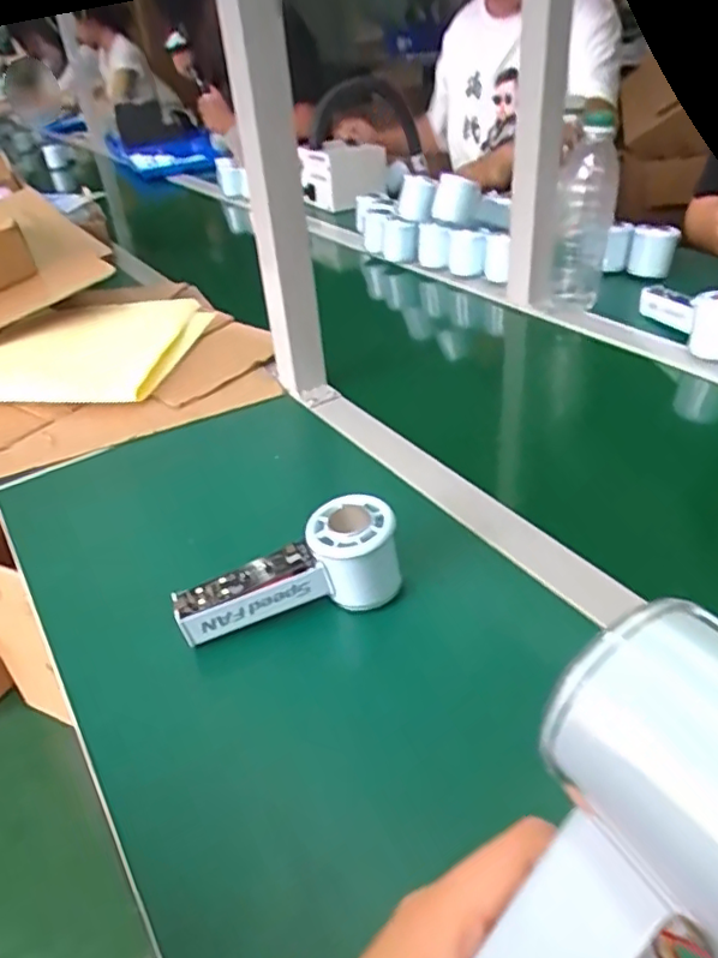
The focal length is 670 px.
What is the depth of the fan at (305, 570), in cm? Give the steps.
Endpoints: (171, 595), (397, 548)
True size ~ 15.4 cm
Apparent size = sqrt((397 - 171)**2 + (595 - 548)**2) = 231 px
Depth = focal length * true size / apparent size = 670 * 15.4 / 231 = 44.7 cm
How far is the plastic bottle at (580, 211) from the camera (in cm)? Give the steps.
Endpoints: (594, 112), (576, 308)
True size ~ 23.6 cm
Apparent size = sqrt((594 - 576)**2 + (308 - 112)**2) = 197 px
Depth = focal length * true size / apparent size = 670 * 23.6 / 197 = 80.3 cm
